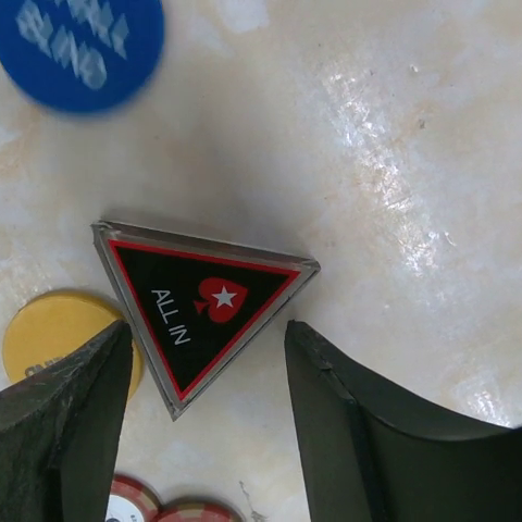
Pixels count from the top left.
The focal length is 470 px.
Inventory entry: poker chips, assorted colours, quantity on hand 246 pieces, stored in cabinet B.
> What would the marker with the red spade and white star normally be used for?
It is normally used in poker to show that a player has bet all of their chips.
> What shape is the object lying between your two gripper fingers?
It is a triangle.
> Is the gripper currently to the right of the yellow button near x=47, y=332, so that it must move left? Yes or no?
Yes
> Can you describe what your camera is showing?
Two dark gripper fingers reach toward a black, red-edged triangular marker on a pale, shiny mottled surface, with a blue disc, a yellow disc and some red-edged discs around it.
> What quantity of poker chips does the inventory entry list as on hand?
246 pieces
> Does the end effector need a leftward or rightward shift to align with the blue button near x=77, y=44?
Left
